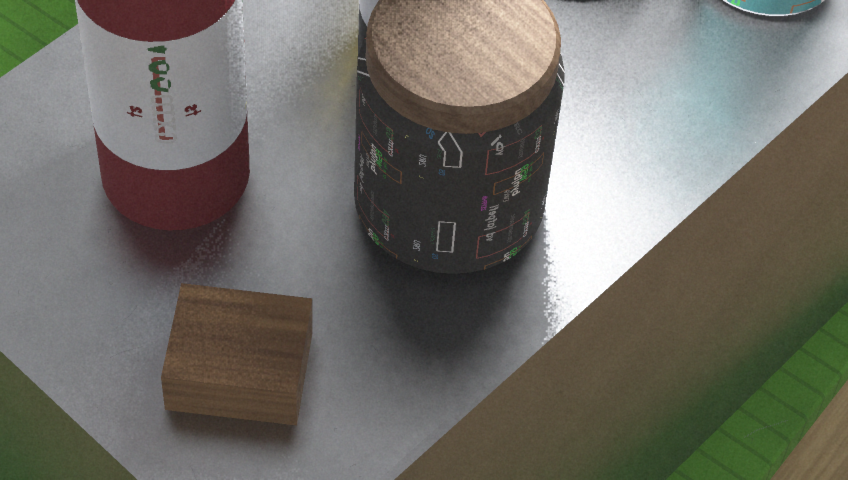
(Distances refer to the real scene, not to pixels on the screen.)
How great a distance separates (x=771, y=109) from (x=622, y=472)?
226mm

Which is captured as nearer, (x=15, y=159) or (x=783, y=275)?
(x=15, y=159)

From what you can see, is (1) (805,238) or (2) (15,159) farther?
(1) (805,238)

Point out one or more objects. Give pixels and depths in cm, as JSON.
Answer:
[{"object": "block", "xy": [237, 354], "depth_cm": 75.8}]

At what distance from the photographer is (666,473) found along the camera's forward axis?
1081mm

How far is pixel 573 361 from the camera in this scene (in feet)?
2.74

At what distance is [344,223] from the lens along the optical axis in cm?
82.3

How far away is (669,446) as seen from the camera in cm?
104.9

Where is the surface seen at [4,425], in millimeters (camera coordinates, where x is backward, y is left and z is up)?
(-844, 172, -76)

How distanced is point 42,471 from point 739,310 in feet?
1.13

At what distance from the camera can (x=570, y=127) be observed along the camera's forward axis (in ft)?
2.81

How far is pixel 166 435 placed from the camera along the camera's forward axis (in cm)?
76.4

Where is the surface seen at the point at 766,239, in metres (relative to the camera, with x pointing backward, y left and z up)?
(-0.945, -0.157, 0.000)

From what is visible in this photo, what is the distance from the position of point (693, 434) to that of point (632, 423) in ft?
0.38

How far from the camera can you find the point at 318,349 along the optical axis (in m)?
0.79

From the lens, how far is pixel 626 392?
36.41 inches

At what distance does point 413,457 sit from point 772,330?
353mm
